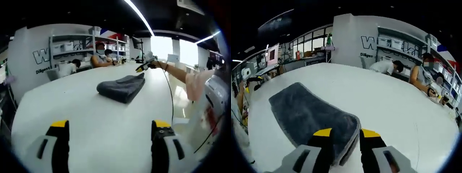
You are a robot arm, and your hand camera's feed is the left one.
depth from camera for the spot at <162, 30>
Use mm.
3196mm.

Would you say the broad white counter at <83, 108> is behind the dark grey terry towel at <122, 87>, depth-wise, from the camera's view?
No.

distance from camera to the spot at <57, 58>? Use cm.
188.7cm.

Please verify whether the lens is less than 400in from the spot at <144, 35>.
Yes.

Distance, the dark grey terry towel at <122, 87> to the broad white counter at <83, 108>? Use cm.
20.4cm.

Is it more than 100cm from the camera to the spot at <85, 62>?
Yes.

